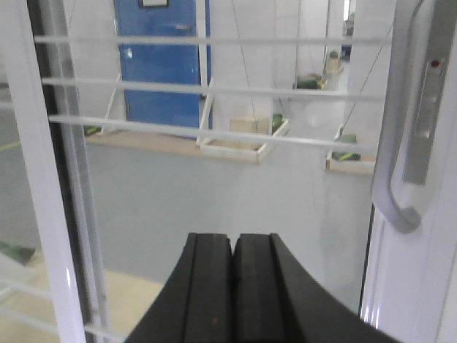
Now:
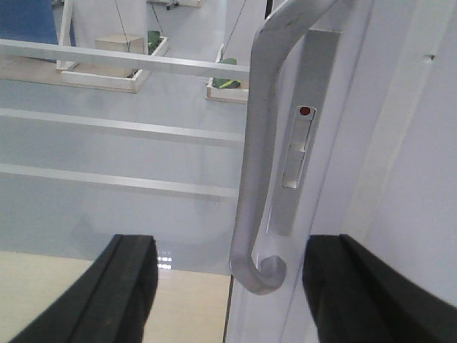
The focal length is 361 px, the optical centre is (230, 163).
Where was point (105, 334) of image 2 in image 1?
on the gripper
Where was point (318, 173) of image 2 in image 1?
[447, 123]
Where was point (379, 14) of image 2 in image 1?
out of view
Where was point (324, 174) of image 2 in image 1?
[452, 124]
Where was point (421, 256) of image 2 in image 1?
out of view
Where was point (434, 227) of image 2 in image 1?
out of view
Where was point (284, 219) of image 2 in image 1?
[419, 166]
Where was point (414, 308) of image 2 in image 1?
on the gripper
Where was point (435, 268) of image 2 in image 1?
out of view
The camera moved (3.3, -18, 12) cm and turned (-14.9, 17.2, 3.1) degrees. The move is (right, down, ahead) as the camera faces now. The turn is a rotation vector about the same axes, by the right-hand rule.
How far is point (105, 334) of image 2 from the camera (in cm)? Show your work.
Same point in image 1: it moves with the camera, so can't triangulate
Depth by eye ≈ 7.3 cm
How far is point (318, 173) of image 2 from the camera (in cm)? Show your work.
Same point in image 1: (447, 123)
Lens distortion: small
With the camera's turn undone = (447, 123) rotated by (14.9, -17.2, -3.1) degrees = (322, 25)
Parallax in y = 25 − 173 = -148 px
Pixels from centre = 25 − 163 = -138 px
Depth = (focal length × move down − pixels from centre × move ahead) ÷ parallax = (361 × (-18) − (-138) × 12) ÷ (-148) = (-6498 − (-1656)) ÷ (-148) = -4842 ÷ (-148) = 32.7 cm
